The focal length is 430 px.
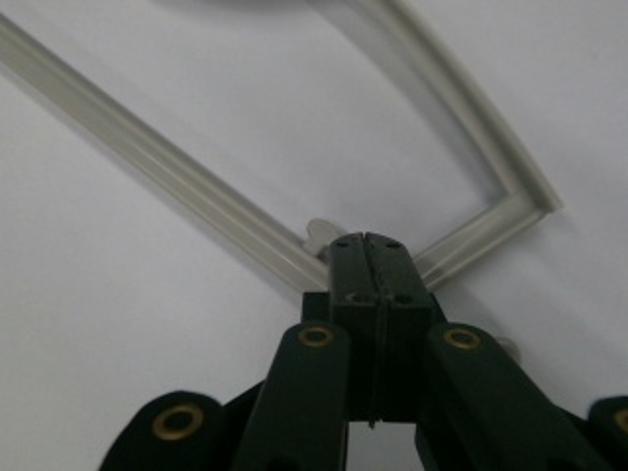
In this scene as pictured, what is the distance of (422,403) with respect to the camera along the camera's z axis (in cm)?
7.3

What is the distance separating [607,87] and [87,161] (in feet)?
0.551

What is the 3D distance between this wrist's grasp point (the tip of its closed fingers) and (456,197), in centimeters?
3.9

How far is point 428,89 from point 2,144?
0.140 metres

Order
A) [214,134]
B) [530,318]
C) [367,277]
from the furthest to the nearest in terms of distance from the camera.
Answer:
[214,134], [530,318], [367,277]

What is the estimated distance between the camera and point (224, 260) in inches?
4.91

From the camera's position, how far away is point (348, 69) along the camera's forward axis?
14.1 cm

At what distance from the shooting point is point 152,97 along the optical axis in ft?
0.465

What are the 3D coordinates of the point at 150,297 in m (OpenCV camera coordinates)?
(-0.047, 0.018, 0.122)

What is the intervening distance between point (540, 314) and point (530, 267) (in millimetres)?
13

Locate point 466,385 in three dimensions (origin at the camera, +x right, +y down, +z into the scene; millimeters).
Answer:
(21, 21, 58)

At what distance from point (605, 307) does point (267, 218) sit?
0.098m

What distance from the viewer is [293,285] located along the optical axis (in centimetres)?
11.7

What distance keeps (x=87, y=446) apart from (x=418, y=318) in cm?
9.5

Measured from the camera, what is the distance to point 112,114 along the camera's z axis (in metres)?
0.139

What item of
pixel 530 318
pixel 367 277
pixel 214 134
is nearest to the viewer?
pixel 367 277

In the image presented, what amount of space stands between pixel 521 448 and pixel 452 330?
0.025 metres

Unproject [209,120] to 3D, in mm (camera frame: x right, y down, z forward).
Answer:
(-34, -37, 138)

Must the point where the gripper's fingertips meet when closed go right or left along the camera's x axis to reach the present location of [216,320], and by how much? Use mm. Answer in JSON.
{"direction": "left", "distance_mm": 38}

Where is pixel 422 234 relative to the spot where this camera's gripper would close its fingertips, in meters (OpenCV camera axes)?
(0.021, -0.007, 0.012)

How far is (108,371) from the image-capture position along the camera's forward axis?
11.7cm

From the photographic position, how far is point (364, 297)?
0.076m

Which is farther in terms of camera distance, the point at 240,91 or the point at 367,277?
the point at 240,91

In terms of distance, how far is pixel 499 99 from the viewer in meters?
0.135

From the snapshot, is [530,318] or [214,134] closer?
[530,318]

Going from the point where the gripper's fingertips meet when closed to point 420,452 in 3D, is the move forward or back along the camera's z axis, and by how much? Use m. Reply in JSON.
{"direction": "back", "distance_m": 0.039}

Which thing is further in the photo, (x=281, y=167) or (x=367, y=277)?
(x=281, y=167)
